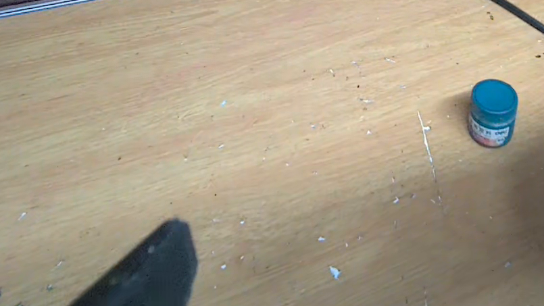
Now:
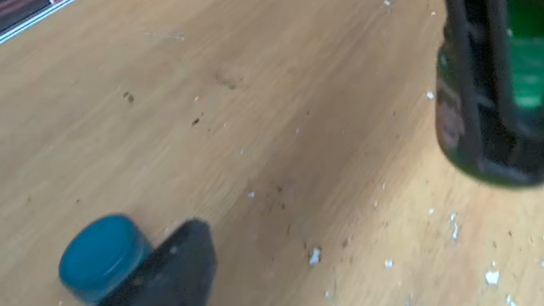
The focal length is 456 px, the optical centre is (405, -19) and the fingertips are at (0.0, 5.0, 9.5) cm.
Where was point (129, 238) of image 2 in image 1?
[514, 102]
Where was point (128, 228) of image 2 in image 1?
[513, 96]
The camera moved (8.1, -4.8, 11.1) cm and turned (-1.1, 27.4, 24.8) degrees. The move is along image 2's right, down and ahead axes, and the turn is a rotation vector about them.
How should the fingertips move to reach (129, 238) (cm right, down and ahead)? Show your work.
Same point in image 1: (514, 102)
Lens distortion: small
With the camera's turn undone = (514, 102) rotated by (1.1, -27.4, -24.8) degrees = (337, 81)
Disparity in x = 337 − 129 = 208 px
Pixels from centre = 337 − 405 = -68 px
Depth = (focal length × move right − pixels from centre × move ahead) / disparity = (456 × 8.1 − (-68) × 11.1) / 208 = (3693.6 − (-754.8)) / 208 = 4448.4 / 208 = 21.4 cm
Right of the camera ≈ -13.1 cm
Down from the camera ≈ 11.4 cm
Offset = (right, down, depth) − fingertips = (-13.1, 11.4, 21.4) − (0.0, 5.0, 9.5) = (-13.1, 6.4, 11.9) cm
Between the fingers? no
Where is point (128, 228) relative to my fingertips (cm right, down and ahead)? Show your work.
Same point in image 1: (513, 96)
Lens distortion: small
With the camera's turn undone = (513, 96) rotated by (1.1, -27.4, -24.8) degrees = (334, 77)
Disparity in x = 334 − 128 = 206 px
Pixels from centre = 334 − 405 = -71 px
Depth = (focal length × move right − pixels from centre × move ahead) / disparity = (456 × 8.1 − (-71) × 11.1) / 206 = (3693.6 − (-788.1)) / 206 = 4481.7 / 206 = 21.8 cm
Right of the camera ≈ -13.4 cm
Down from the camera ≈ 11.2 cm
Offset = (right, down, depth) − fingertips = (-13.4, 11.2, 21.8) − (0.0, 5.0, 9.5) = (-13.4, 6.2, 12.3) cm
Between the fingers? no
